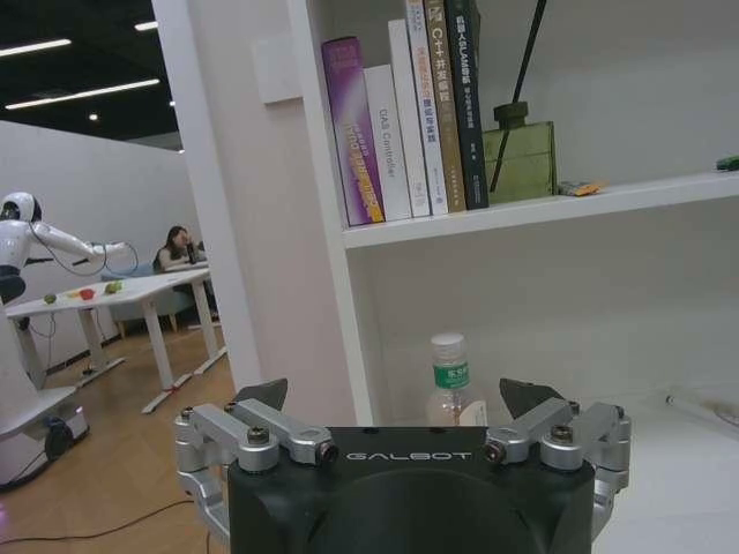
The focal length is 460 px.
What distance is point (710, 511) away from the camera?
477mm

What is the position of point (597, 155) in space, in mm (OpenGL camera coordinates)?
(334, 189, -667)

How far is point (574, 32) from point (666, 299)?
0.42 meters

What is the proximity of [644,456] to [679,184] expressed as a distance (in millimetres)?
353

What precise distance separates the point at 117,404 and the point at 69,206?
6.966 ft

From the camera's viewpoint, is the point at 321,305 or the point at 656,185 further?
the point at 321,305

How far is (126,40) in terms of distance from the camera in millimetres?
5359

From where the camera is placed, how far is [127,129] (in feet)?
18.59

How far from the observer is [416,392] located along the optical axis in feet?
2.50

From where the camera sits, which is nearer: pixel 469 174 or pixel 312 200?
pixel 469 174

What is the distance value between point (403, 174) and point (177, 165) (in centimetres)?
586.9

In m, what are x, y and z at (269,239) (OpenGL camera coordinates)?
(-0.165, 0.070, -0.736)

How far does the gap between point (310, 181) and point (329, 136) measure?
24.3 centimetres

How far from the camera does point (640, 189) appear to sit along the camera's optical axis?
1.524 ft

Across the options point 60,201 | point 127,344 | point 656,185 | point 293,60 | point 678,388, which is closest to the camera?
point 656,185

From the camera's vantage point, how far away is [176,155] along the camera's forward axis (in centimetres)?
564.5

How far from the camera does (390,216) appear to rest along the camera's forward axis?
1.726 ft

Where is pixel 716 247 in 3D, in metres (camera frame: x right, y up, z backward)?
(0.523, 0.054, -0.681)

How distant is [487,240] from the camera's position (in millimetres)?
703

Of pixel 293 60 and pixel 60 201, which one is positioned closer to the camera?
pixel 293 60

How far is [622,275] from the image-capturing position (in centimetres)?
69.9

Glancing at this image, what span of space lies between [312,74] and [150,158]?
555.9 cm

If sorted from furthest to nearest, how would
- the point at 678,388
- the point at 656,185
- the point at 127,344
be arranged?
the point at 127,344 → the point at 678,388 → the point at 656,185
